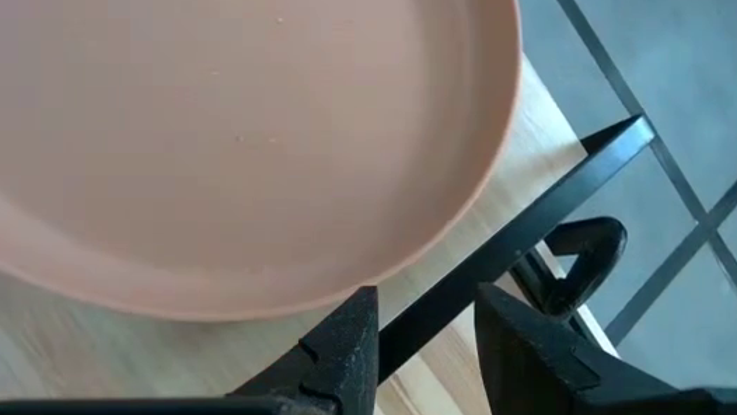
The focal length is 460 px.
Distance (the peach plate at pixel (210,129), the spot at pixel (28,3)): 6.5cm
